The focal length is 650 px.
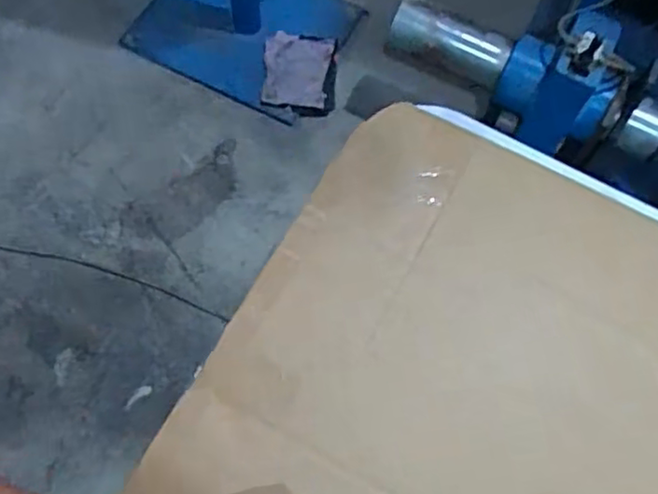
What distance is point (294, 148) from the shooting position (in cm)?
142.5

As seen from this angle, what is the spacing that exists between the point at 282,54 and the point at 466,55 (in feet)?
1.50

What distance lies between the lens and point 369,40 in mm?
1514

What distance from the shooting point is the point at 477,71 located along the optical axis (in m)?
1.24

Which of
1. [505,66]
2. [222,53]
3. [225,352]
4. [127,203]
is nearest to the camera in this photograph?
[225,352]

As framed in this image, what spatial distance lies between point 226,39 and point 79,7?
0.36m

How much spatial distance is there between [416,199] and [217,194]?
878 mm

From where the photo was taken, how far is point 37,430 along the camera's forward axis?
1.17 meters

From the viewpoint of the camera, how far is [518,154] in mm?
590

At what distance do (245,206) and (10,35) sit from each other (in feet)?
2.19

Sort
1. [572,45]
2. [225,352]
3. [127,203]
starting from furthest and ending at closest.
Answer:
[127,203] > [572,45] > [225,352]

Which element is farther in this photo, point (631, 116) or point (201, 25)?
point (201, 25)

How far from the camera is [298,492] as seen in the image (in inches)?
18.63

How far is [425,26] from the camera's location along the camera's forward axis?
127.4cm

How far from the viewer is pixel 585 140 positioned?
1.20 metres

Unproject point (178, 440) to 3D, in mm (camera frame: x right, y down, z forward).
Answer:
(-110, 142, 482)

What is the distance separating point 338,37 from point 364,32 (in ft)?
0.21

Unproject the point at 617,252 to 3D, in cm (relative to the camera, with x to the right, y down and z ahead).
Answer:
(24.8, 0.5, 55.0)

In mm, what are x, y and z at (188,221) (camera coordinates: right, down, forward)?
(-289, -52, 1351)

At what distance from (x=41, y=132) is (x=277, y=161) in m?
0.51

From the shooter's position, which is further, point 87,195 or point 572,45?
point 87,195

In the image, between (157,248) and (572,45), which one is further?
(157,248)

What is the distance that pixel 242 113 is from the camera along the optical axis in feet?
4.79
